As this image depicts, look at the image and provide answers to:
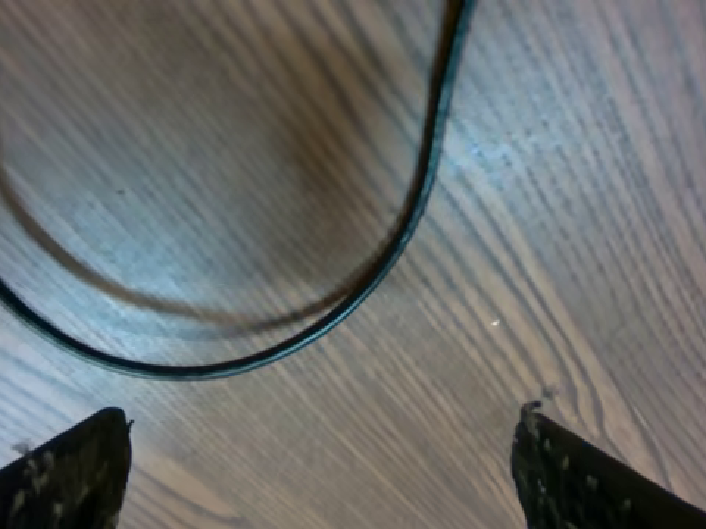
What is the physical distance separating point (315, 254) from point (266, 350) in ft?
0.137

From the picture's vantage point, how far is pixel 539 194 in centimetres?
15.4

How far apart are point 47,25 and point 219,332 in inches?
4.16

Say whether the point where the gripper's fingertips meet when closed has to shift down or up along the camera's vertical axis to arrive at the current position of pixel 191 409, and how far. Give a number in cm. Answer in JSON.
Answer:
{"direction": "down", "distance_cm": 2.3}

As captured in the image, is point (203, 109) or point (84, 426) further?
point (203, 109)

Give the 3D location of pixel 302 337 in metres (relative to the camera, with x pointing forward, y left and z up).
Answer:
(0.168, 0.018, -0.026)

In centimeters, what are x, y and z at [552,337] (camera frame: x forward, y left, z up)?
(17.8, -7.2, -2.7)

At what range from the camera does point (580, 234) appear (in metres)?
0.160

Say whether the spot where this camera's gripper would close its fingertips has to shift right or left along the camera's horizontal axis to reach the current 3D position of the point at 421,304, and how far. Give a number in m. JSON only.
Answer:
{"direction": "right", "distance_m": 0.030}

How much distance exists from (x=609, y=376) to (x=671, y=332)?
2.7 cm

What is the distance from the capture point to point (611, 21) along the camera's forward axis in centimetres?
13.3

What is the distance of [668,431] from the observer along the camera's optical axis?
0.202 m

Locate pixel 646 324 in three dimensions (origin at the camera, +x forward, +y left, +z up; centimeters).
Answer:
(17.8, -10.6, -2.2)

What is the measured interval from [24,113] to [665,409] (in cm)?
25.1

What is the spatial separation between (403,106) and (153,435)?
157 mm

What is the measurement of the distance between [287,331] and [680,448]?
0.173 m

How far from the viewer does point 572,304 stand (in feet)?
0.565

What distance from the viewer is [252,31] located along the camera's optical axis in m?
0.128

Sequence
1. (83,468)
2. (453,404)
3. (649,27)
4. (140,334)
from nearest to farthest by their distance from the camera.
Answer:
(83,468)
(649,27)
(140,334)
(453,404)

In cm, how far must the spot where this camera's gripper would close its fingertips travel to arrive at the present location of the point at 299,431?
10.3

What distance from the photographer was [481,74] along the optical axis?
137mm

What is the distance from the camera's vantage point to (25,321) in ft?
0.524

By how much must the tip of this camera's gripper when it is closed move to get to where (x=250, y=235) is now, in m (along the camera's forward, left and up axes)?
(0.058, 0.027, 0.043)

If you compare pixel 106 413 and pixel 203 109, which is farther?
pixel 203 109

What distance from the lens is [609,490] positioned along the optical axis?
0.068 m

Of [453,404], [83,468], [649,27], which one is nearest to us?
[83,468]

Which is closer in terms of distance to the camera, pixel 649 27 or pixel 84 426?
pixel 84 426
